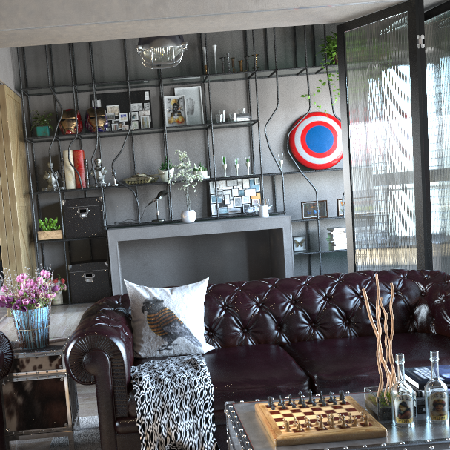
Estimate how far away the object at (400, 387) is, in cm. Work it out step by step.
Opposite edges: (402, 353), (403, 424)
Real size ≈ 27.9 cm
Size in the image = √((403 - 402)² + (424 - 353)²) = 71 px
Focal length ≈ 660 px
Distance from the camera = focal length × real size / size in the image = 660 × 27.9 / 71 = 259.4 cm
